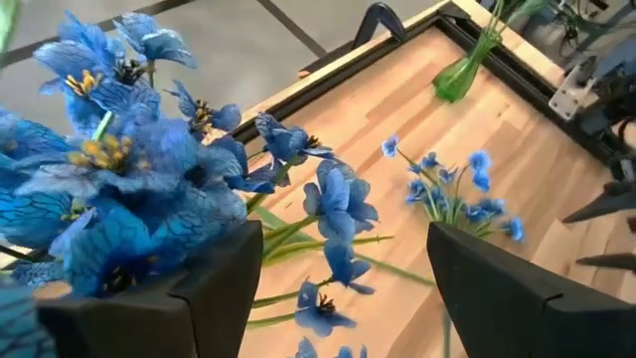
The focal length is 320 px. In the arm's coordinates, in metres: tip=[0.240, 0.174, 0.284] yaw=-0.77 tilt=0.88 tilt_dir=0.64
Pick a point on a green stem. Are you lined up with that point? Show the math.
Green stem: at (265, 322)
Going straight down, the gripper lands at: (279, 325)
Error right in the picture ≈ -0.016 m
Error up in the picture ≈ 0.002 m
Picture right, in the arm's axes = (cos(yaw), sin(yaw)) = (cos(-0.77), sin(-0.77)) = (0.718, -0.696)
Picture up, in the arm's axes = (-sin(yaw), cos(yaw)) = (0.696, 0.718)
Move = error right × picture right + error up × picture up = -0.016 × (0.718, -0.696) + 0.002 × (0.696, 0.718) = (-0.010, 0.013) m
Goal = tip + move = (0.240, 0.174) + (-0.010, 0.013) = (0.230, 0.187) m
Distance to move = √((-0.010)² + 0.013²) = 0.016 m
Lined up (within 0.02 m)? 0.016 < 0.02, so yes
